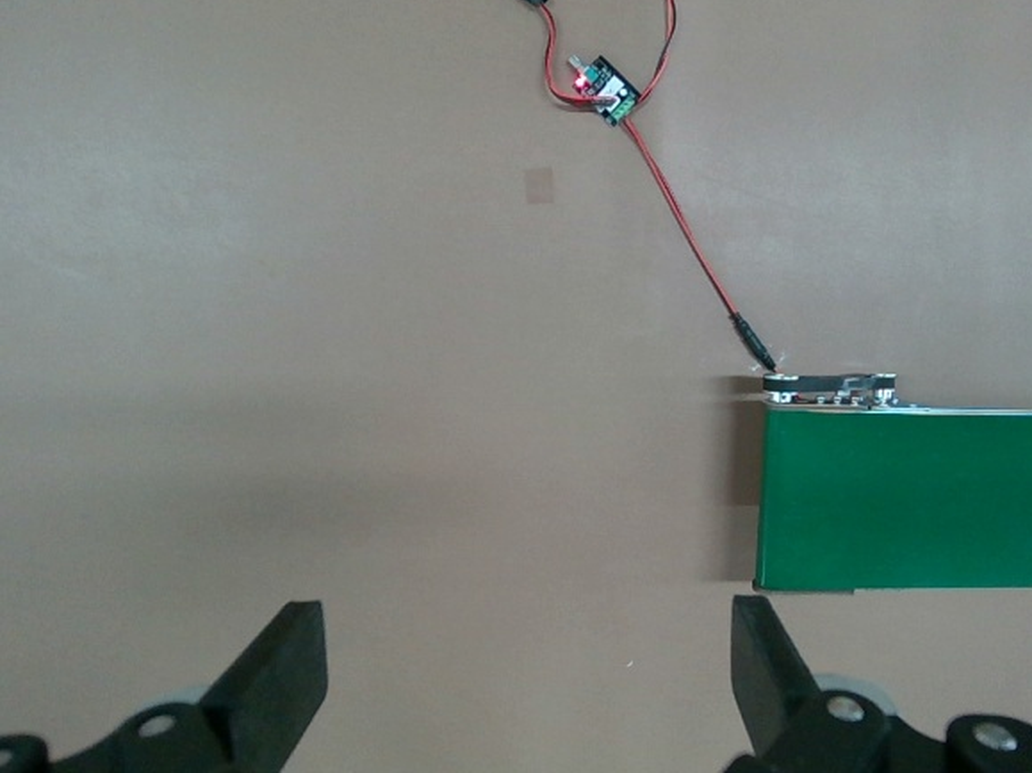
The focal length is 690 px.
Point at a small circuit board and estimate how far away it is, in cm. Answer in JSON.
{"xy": [599, 79], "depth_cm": 57.4}
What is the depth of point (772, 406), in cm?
55.3
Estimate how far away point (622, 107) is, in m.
0.578
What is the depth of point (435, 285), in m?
0.590
